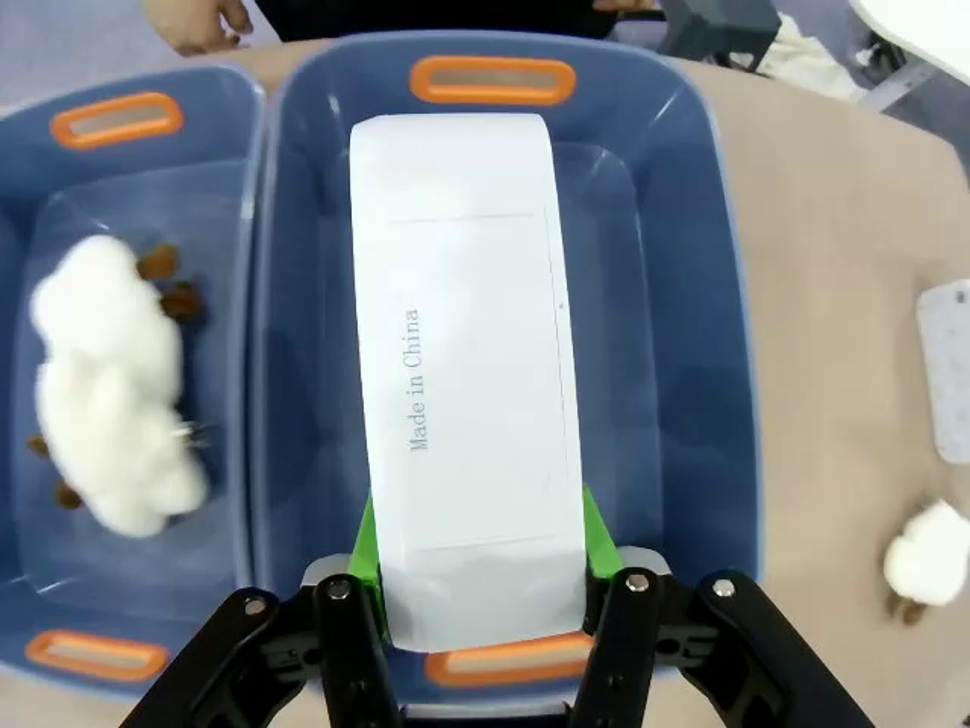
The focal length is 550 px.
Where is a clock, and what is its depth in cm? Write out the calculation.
Position in the image: (472, 440)
Endpoints: (363, 387), (573, 372)
Apparent span = √((573 − 363)² + (387 − 372)²) = 211 px
Physical span ≈ 4.7 cm
Distance from the camera = focal length × physical span / apparent span = 550 × 4.7 / 211 = 12.3 cm
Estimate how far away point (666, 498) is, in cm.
28.9
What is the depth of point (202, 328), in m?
0.277
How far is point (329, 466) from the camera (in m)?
0.277
